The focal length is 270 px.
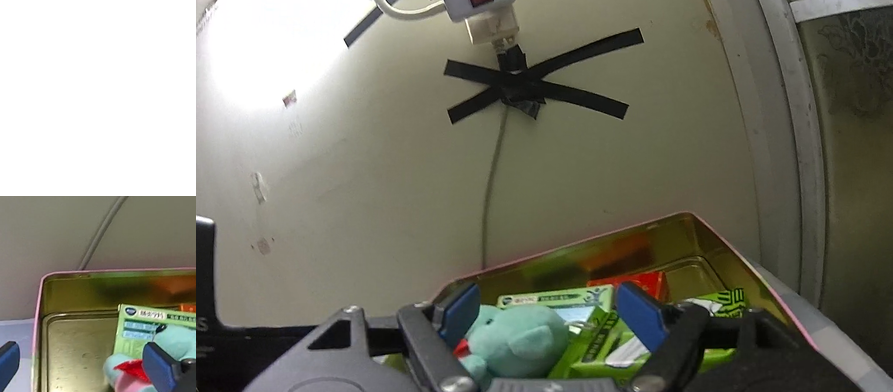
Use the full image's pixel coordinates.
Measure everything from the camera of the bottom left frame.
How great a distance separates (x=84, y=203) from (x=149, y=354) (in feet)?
0.571

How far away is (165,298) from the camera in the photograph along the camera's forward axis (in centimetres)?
30.4

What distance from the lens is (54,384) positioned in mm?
227

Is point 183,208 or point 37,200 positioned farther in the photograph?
point 183,208

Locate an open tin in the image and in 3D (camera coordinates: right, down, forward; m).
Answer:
[160, 286], at (0.071, -0.008, 0.295)

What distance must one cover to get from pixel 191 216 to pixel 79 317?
17.3 centimetres

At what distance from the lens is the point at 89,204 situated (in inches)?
9.85

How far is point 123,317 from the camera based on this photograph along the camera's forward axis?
9.59 inches

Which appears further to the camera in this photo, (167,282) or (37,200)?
(167,282)

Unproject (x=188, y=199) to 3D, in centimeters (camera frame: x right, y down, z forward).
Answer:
(10.2, -10.4, 27.1)

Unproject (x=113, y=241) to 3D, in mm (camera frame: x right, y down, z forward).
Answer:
(17, -56, 279)

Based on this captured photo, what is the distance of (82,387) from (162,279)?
14.6 cm

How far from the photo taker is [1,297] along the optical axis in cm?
28.1

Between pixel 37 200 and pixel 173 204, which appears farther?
pixel 173 204

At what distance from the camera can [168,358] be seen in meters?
0.110

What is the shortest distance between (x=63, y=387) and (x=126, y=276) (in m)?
0.132

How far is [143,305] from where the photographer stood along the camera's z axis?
0.306m

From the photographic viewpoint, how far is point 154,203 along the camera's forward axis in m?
0.265
